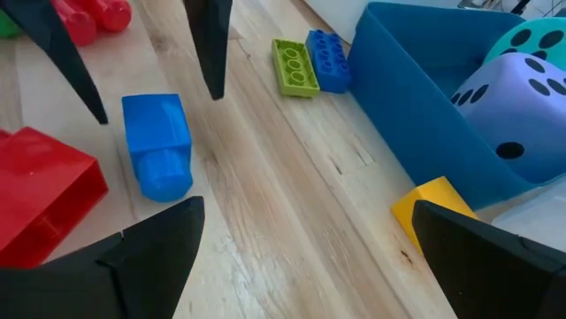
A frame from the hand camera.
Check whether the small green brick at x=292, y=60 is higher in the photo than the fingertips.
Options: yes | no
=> yes
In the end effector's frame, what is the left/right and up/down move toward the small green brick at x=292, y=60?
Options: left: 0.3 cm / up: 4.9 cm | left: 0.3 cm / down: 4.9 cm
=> left: 0.3 cm / up: 4.9 cm
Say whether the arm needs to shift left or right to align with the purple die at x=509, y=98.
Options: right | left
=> right
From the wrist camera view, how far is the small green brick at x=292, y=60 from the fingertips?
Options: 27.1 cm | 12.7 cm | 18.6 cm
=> 18.6 cm
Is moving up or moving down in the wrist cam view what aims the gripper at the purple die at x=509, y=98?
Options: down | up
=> up
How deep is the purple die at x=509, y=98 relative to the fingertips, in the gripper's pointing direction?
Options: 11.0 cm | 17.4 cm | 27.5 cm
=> 11.0 cm
